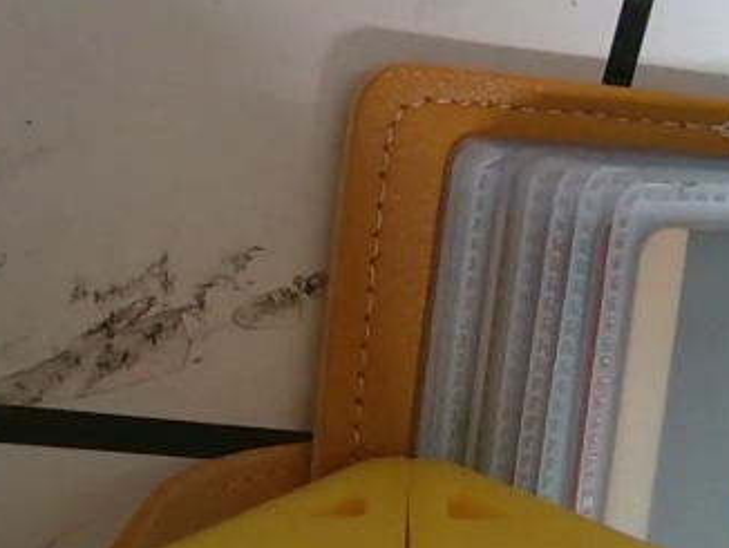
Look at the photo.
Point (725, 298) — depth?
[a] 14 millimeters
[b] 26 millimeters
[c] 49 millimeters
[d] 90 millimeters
[d] 90 millimeters
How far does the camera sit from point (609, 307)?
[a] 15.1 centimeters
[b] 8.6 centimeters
[b] 8.6 centimeters
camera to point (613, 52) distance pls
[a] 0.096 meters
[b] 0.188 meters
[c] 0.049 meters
[a] 0.096 meters
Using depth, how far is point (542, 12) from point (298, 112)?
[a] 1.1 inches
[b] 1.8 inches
[a] 1.1 inches
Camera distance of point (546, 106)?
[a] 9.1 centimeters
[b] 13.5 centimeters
[a] 9.1 centimeters
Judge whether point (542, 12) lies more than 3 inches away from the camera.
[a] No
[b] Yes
[b] Yes
